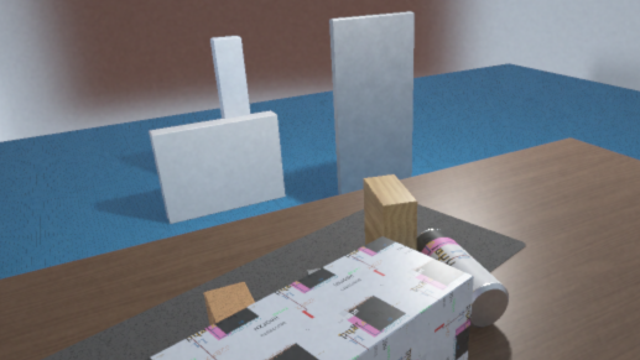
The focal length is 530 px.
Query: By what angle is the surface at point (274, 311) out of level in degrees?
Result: 0
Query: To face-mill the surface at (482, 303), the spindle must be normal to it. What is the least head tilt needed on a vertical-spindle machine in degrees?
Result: 90
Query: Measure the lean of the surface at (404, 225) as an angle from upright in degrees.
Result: 0
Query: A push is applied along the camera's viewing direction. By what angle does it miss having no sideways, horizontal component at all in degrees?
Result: 68
